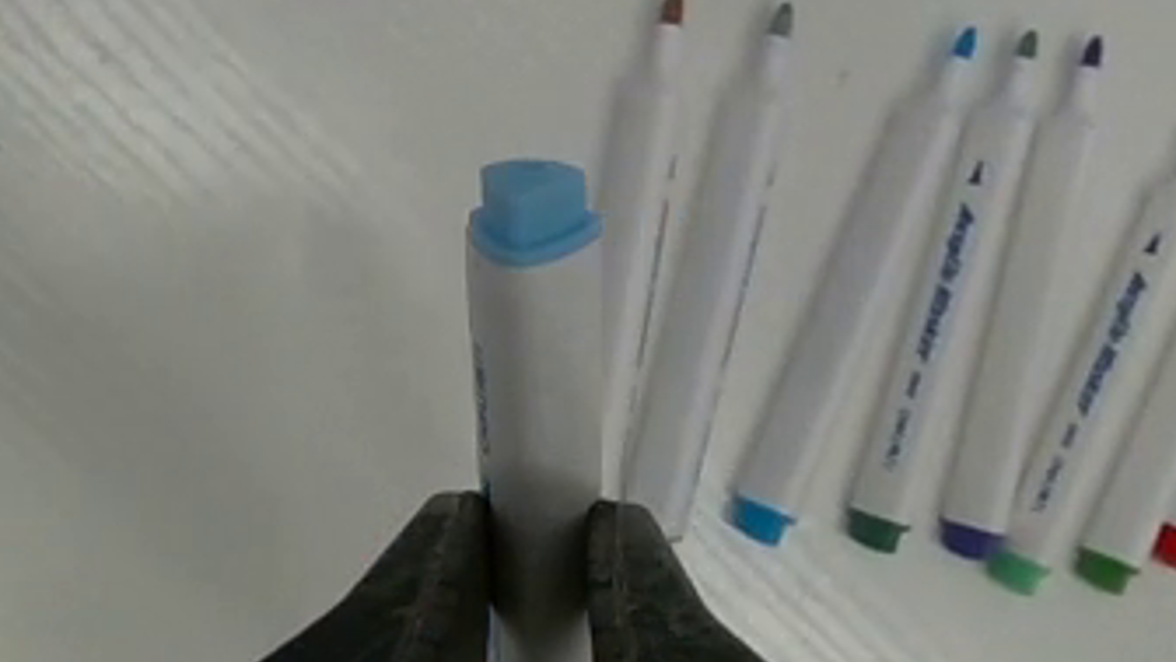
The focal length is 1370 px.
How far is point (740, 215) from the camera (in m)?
0.265
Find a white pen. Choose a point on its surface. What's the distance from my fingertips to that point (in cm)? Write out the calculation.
Where the fingertips would meet: at (540, 527), depth ≈ 14.9 cm
White pen: at (869, 260), depth ≈ 27.4 cm
Forward = object depth - fingertip depth = 27.4 - 14.9 = 12.5 cm
Right of the fingertips ≈ 6.1 cm
Down from the fingertips ≈ -3.9 cm
Total distance = √(forward² + right² + down²) = √(12.5² + 6.1² + (-3.9)²) = 14.4 cm
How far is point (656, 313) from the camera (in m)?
0.267
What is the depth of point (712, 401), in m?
0.266
